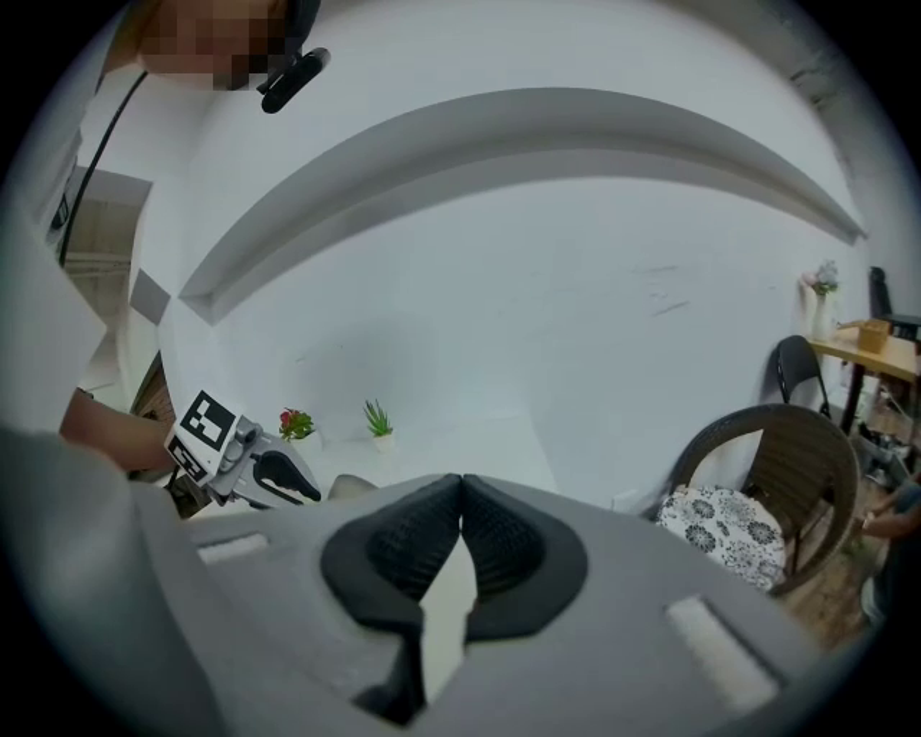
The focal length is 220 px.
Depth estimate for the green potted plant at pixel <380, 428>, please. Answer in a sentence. The z-distance from the camera to the green potted plant at pixel <380, 428> is 20.1 inches.
